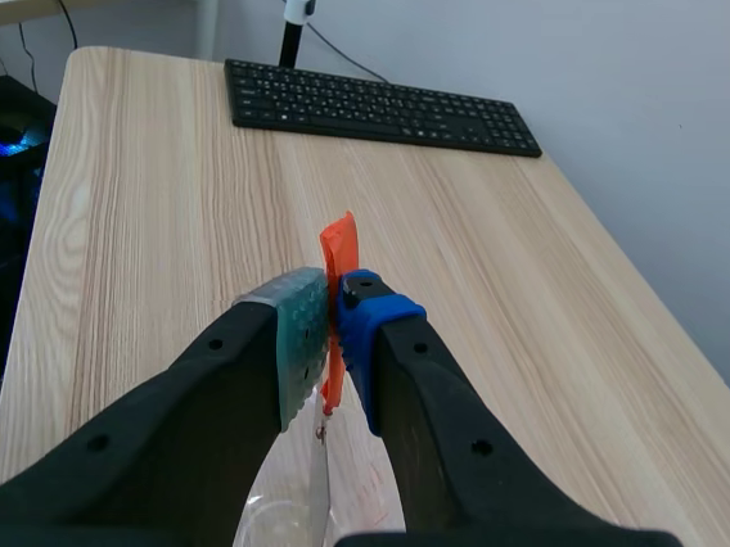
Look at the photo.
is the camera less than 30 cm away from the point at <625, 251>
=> no
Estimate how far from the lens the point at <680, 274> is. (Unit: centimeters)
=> 77.4 cm
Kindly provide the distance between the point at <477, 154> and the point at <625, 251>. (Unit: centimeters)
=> 33.5 cm
